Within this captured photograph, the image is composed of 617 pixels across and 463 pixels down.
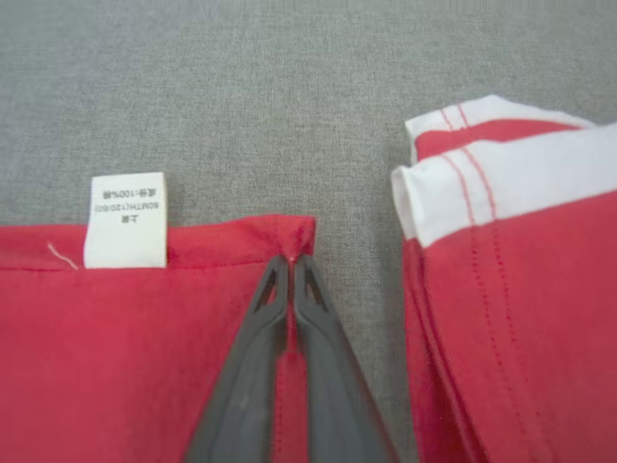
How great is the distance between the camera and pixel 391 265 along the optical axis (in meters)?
0.12

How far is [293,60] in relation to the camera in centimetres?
15.1

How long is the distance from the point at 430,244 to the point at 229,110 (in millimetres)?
106

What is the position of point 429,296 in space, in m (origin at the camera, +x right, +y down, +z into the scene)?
(0.030, 0.016, 0.080)

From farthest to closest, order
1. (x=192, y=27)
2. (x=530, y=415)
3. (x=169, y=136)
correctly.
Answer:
(x=192, y=27)
(x=169, y=136)
(x=530, y=415)

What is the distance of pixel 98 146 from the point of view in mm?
129

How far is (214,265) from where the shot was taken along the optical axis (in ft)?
0.37

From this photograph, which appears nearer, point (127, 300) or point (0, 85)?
point (127, 300)

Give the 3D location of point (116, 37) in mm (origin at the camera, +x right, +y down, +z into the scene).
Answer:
(-97, -98, 153)

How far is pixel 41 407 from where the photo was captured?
0.10 meters

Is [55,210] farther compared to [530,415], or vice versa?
[55,210]

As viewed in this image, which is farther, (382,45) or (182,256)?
(382,45)

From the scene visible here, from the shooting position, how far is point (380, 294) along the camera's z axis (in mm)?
116

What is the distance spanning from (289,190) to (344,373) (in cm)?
8.0

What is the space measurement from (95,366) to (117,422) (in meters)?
0.02

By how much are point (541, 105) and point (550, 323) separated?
0.416ft

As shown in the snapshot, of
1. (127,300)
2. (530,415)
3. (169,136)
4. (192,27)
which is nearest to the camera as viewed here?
(530,415)

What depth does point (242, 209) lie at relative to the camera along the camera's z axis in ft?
0.40

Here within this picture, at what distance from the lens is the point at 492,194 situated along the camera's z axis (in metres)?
0.07

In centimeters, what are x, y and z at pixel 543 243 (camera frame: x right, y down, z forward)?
(5.6, 0.3, 7.6)

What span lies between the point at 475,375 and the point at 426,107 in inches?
4.57

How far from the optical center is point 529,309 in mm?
76

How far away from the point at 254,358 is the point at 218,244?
0.06 meters
